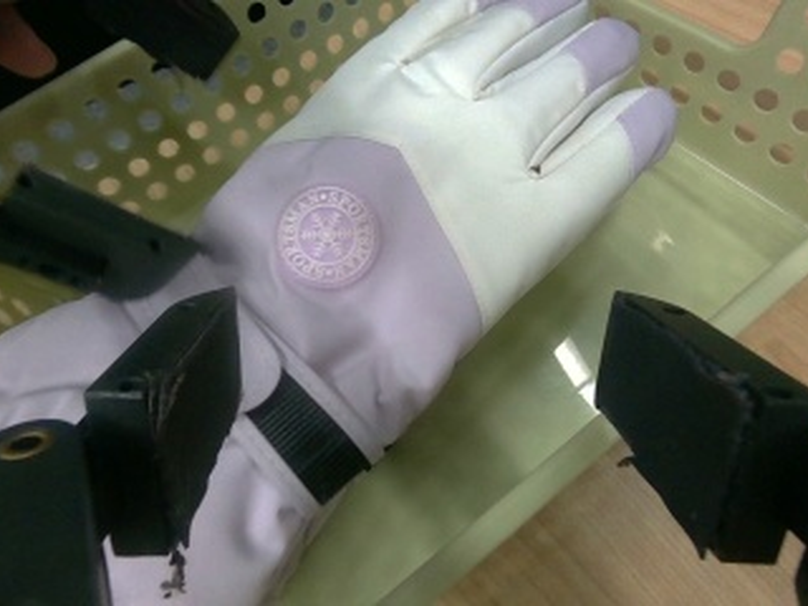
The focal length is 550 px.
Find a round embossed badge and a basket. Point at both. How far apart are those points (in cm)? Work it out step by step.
Round embossed badge: at (326, 231), depth ≈ 15.6 cm
Basket: at (776, 175), depth ≈ 20.8 cm
Gap in the image plane ≈ 17.1 cm
Depth gap = 20.8 − 15.6 = 5.2 cm
Total distance = √(gap in the image plane² + depth gap²) = √(17.1² + 5.2²) = 17.9 cm
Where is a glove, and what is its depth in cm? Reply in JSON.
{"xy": [465, 150], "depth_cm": 16.0}
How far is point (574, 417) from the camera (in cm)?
19.1
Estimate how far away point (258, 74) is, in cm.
24.5
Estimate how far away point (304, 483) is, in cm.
13.4
